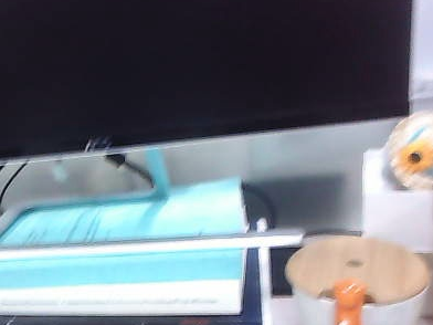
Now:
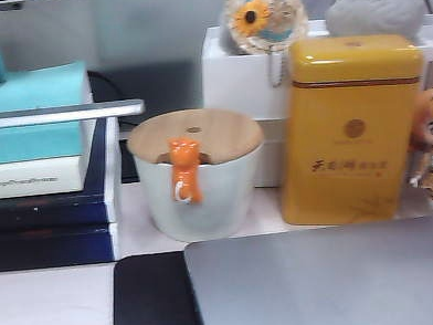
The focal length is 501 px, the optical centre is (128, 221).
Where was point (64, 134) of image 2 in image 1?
[225, 260]
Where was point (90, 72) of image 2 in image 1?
[243, 187]
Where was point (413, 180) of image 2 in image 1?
out of view
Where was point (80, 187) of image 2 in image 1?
[238, 310]
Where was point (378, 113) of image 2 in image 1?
out of view
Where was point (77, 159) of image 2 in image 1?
[236, 284]
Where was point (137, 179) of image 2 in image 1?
[289, 295]
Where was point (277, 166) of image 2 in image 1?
out of view
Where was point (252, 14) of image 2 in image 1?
[417, 156]
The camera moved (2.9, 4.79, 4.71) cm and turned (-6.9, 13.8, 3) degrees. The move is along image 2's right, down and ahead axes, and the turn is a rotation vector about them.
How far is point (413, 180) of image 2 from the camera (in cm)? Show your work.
In image 1: out of view, so can't triangulate
Depth by eye: about 38.5 cm
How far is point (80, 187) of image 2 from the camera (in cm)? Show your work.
In image 1: (238, 310)
Lens distortion: small
Without the rotation = (238, 310) rotated by (6.9, -13.8, -3) degrees = (118, 245)
Parallax in y = 245 - 187 = 58 px
Pixels from centre = 245 - 221 = 24 px
Depth = (focal length * move down - pixels from centre * move ahead) / parallax = (501 * 4.79 - 24 * 4.71) / 58 = (2399.79 - 113.04) / 58 = 2286.75 / 58 = 39.4 cm
